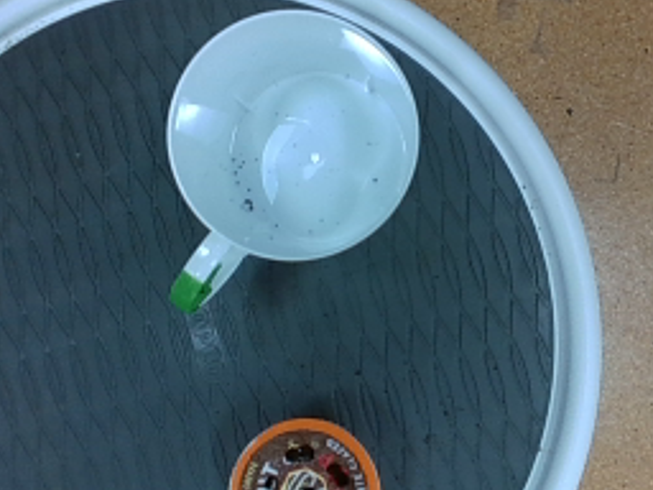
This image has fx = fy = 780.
Measured from the camera, point 582,108 sits behind point 75,330 by 6.2in.
Measured from the camera, point 26,190 sits behind point 371,488 by 2.2in.
Measured from the camera, point 190,338 sits behind point 322,475 by 1.8in.
Point 442,200 has a depth from the camera of 11.9in.
Measured point to point, point 322,475 and point 582,108 are 12.1in apart.
